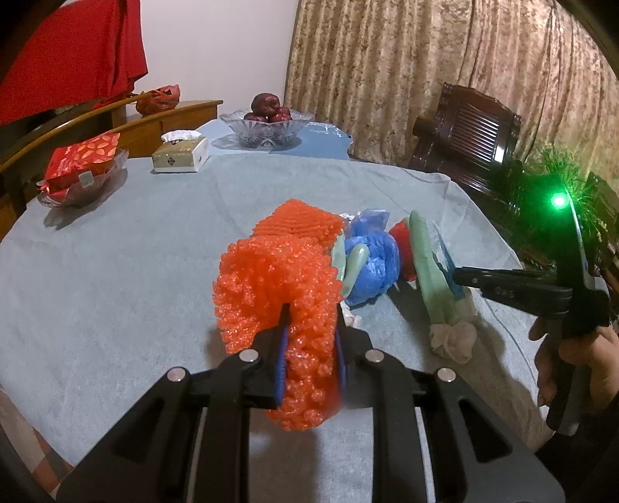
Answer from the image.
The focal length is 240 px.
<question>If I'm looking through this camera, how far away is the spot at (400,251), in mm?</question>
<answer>Depth: 232 millimeters.</answer>
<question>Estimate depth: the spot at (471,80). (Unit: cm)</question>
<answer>Its depth is about 119.7 centimeters.</answer>
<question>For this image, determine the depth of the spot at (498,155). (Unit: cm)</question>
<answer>129.4 centimeters, roughly.</answer>
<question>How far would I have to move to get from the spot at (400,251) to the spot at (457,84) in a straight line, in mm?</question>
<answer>Straight line: 2064 millimeters.</answer>
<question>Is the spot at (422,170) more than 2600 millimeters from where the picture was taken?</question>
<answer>No.</answer>
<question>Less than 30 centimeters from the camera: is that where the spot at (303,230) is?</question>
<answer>Yes.</answer>
